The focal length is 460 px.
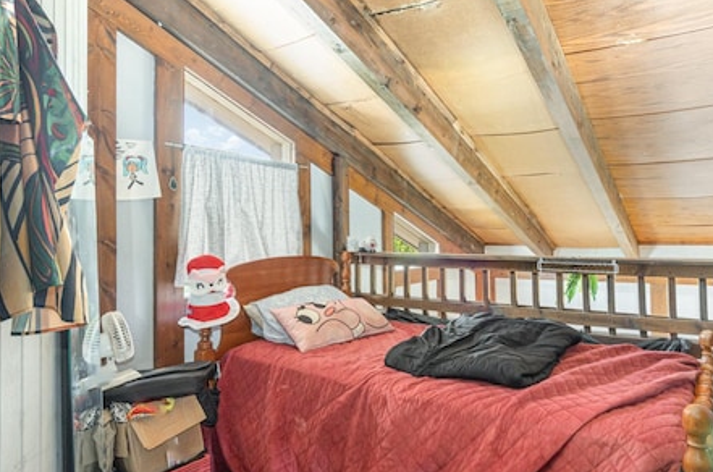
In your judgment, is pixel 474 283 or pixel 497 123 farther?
pixel 474 283

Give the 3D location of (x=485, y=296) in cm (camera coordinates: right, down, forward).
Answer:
(78, 36, 264)

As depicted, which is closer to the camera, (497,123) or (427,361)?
(427,361)

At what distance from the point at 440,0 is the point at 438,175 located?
1.76m

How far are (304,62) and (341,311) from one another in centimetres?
156

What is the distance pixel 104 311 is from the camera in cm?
235

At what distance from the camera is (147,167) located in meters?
2.56

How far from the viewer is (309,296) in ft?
9.17

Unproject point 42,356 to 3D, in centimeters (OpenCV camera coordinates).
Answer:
(-79, 31, 125)

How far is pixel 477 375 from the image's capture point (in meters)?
1.55

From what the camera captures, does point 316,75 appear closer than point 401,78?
No

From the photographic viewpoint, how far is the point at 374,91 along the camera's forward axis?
2696 millimetres

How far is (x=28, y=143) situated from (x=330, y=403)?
1248 millimetres

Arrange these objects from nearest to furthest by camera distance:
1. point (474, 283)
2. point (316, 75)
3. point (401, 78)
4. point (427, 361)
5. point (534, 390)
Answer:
1. point (534, 390)
2. point (427, 361)
3. point (401, 78)
4. point (316, 75)
5. point (474, 283)

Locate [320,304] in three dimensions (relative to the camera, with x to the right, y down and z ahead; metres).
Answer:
(-0.18, 0.38, 2.51)

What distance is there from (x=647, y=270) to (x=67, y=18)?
7.90 ft

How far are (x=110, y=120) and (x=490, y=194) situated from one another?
245 cm

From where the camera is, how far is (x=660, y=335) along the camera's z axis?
2.03m

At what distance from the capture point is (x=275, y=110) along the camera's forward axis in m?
3.18

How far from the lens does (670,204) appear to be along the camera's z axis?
3328 mm

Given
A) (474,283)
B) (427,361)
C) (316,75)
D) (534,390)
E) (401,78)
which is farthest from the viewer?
(474,283)

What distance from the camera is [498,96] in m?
2.65

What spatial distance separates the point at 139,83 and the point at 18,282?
74.2 inches
